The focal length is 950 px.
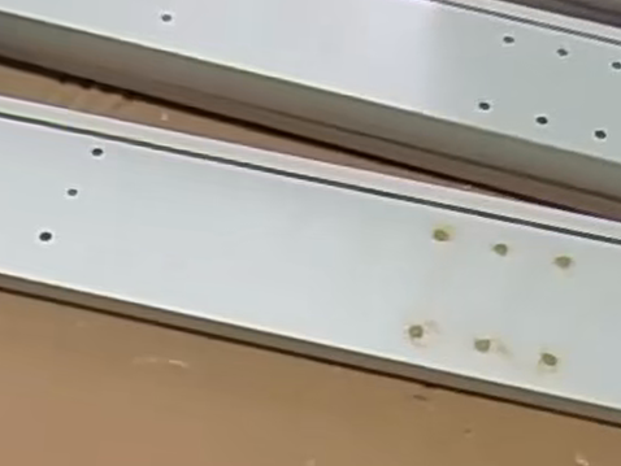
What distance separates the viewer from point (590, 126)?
1.694ft

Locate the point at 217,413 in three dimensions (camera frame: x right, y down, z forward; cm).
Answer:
(-4.2, 8.2, 42.9)

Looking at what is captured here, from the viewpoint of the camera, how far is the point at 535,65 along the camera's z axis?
1.806 ft

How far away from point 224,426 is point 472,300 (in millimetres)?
134

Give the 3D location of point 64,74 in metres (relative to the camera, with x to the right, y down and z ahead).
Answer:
(-0.145, -0.092, 0.595)

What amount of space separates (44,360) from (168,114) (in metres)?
0.178

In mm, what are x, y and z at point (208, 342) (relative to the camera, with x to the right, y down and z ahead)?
(-48, 52, 455)

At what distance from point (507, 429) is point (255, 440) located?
114 mm

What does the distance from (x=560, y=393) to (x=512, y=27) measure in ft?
0.808

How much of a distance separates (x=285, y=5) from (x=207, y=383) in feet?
0.848

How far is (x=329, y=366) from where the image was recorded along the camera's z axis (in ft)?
1.448

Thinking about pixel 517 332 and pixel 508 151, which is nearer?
pixel 517 332

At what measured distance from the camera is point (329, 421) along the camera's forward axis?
0.423m

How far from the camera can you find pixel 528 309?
1.502 ft

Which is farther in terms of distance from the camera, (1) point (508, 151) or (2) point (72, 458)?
(1) point (508, 151)

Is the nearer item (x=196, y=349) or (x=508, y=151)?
(x=196, y=349)

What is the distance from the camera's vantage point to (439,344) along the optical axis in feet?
1.450

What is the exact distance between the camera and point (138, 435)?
0.421 m

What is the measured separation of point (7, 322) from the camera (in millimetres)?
464

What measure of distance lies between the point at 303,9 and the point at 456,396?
0.896ft

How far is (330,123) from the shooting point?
54.8 cm
